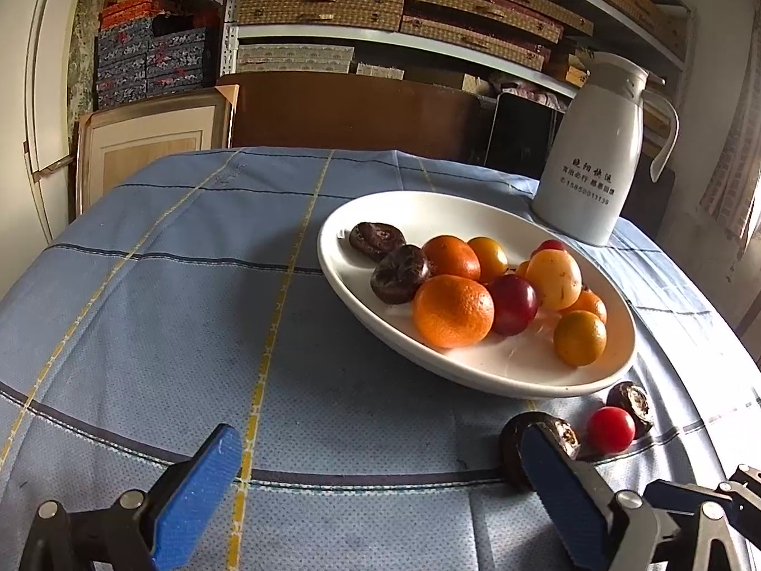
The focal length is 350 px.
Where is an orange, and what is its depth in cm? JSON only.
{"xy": [452, 308], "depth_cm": 17.6}
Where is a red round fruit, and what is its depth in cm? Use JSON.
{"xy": [514, 295], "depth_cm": 20.5}
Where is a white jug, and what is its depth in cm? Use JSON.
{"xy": [592, 161], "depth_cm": 36.4}
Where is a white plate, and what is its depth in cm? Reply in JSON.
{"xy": [520, 366], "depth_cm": 20.4}
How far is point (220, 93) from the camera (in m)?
0.814
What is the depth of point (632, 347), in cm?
19.2
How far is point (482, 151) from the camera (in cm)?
108.0
